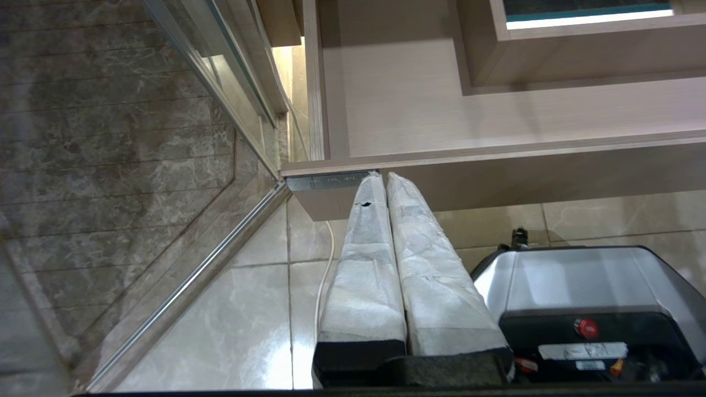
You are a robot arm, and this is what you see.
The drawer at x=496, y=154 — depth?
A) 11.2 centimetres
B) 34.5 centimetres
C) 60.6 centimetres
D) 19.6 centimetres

B

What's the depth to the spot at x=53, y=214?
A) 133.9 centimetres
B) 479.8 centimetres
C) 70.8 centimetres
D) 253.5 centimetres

C

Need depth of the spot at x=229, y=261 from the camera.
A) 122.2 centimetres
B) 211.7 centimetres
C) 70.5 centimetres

C

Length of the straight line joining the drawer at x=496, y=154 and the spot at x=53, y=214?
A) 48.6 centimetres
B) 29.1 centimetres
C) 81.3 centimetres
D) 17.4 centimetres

C

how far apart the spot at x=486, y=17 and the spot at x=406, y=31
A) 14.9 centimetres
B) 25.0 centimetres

A

